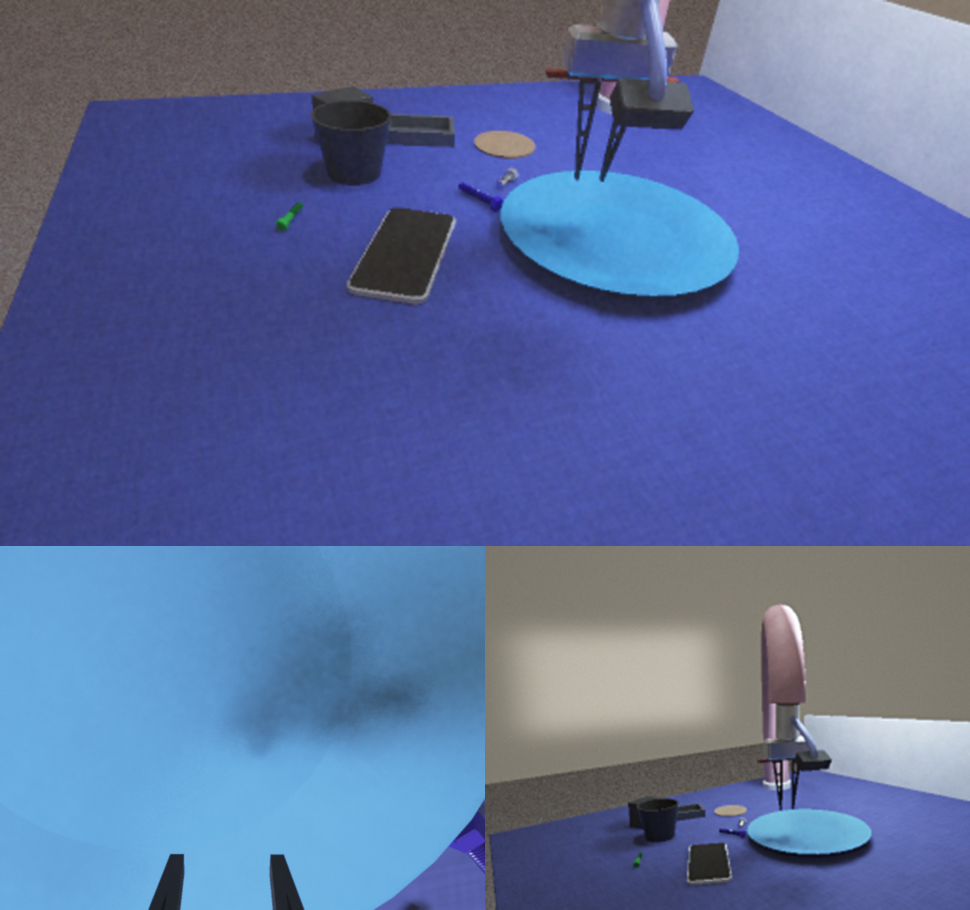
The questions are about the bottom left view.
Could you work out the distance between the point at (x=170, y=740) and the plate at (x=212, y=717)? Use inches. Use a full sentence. The Euclidean distance from the point at (x=170, y=740) to the plate at (x=212, y=717) measures 0.7 in.
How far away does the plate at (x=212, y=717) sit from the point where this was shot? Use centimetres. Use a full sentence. Relative to the camera, the plate at (x=212, y=717) sits at a depth of 18.6 cm.
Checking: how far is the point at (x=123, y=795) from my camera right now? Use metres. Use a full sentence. From the viewpoint of this photo, the point at (x=123, y=795) is 0.200 m away.
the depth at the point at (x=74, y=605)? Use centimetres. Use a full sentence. The estimated depth of the point at (x=74, y=605) from the camera is 16.6 cm.
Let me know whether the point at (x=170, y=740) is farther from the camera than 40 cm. No.
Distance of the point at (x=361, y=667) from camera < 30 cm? Yes.
